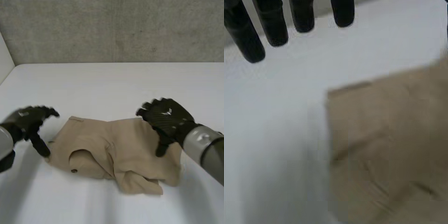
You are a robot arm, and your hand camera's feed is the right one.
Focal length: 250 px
Operator: Give me the range from the camera to the spot at pixel (225,36). (Unit: millimetres) A rough figure will do. Just the number.
Robot: 659
Operator: I'd like the distance from the camera to the spot at pixel (291,42). (Unit: millimetres) A rough figure will do. Just the number.
Robot: 619
Operator: Out of the spot at pixel (254,66) and the spot at pixel (324,26), which one is the farther away?
Robot: spot at pixel (324,26)
Operator: How far from the camera would you say the spot at pixel (357,16) is (millimetres)? A rough figure will do. Just the number.
Robot: 679
Operator: Distance between the spot at pixel (357,16) and the spot at pixel (291,20) please
(Unit: millimetres) A rough figure will do. Just the number.
Robot: 182
Operator: Depth reading at the spot at pixel (291,20) (millimetres)? A rough figure will do. Just the number.
Robot: 697
